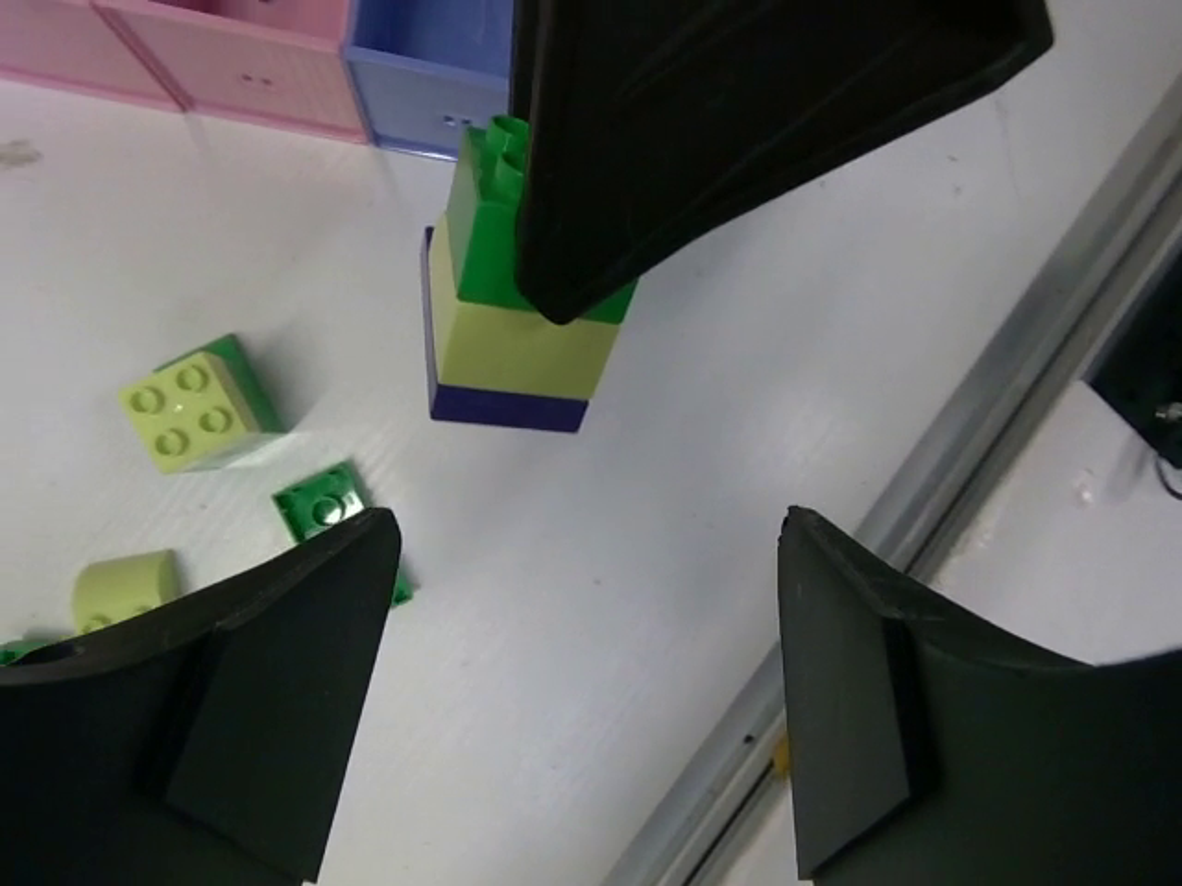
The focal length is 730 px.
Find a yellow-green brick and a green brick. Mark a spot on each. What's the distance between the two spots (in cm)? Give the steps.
Yellow-green brick: at (490, 349), depth ≈ 13.6 cm
Green brick: at (490, 170), depth ≈ 12.4 cm
Offset across the image ≈ 2.9 cm
Depth offset = 13.6 − 12.4 = 1.2 cm
Distance = √(offset across the image² + depth offset²) = √(2.9² + 1.2²) = 3.1 cm
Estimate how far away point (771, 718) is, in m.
0.342
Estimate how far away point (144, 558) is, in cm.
28.8
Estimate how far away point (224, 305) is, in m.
0.298
